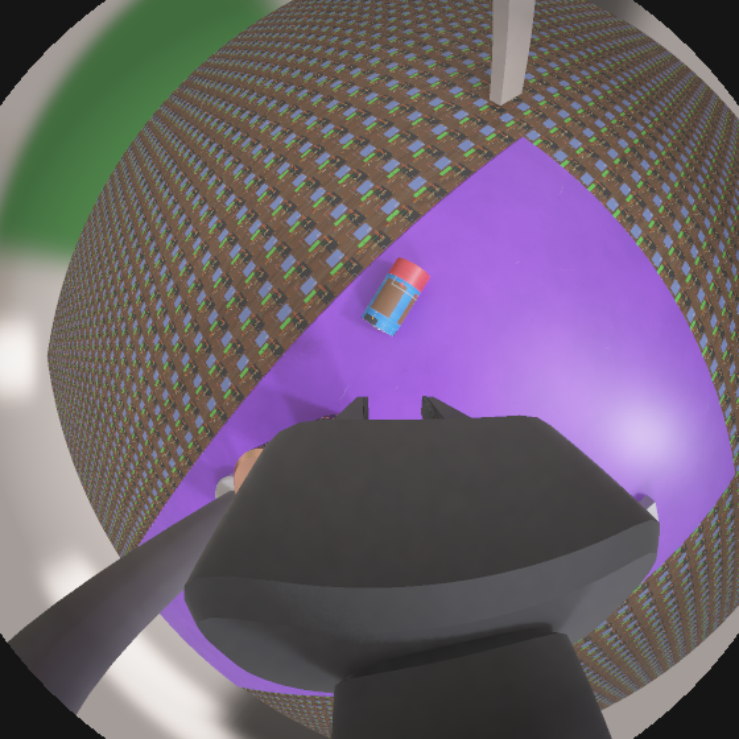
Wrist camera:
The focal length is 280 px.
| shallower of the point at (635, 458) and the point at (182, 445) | point at (635, 458) |
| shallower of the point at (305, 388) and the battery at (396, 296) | battery at (396, 296) |
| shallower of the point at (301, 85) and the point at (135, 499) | point at (301, 85) |
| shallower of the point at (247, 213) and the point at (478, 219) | point at (478, 219) |
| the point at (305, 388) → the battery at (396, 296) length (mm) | 131 |
